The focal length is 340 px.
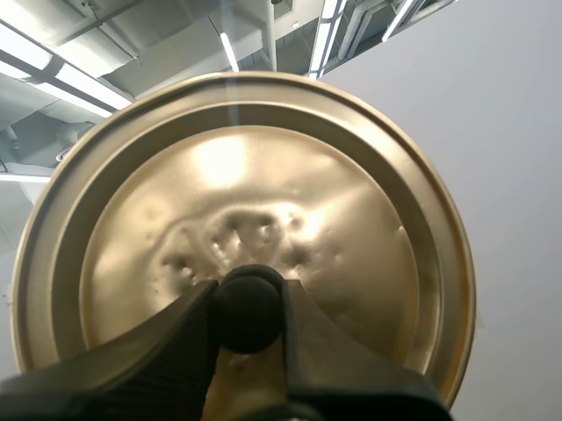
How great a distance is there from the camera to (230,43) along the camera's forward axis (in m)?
3.190

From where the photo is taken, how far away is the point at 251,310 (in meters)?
0.117

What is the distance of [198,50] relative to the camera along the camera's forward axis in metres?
3.064

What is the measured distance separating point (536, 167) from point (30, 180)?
136.46 inches

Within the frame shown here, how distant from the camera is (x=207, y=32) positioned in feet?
9.621

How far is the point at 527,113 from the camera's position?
0.445 m

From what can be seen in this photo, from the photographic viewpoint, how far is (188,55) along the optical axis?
3.076 metres

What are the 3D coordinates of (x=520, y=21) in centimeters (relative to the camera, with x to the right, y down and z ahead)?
(31.9, -25.8, 46.3)

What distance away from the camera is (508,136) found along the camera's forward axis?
448 millimetres

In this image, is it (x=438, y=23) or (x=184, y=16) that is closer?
(x=438, y=23)

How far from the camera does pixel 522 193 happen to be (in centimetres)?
43.4

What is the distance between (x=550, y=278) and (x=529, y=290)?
2.9 centimetres

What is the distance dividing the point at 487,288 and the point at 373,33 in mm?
3891

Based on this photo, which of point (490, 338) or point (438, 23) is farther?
point (438, 23)

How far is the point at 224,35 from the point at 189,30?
0.333 metres

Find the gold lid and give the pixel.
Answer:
(351,220)

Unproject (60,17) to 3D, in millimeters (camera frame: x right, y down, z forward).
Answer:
(-1532, -1297, 2282)

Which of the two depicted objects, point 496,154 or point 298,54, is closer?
point 496,154
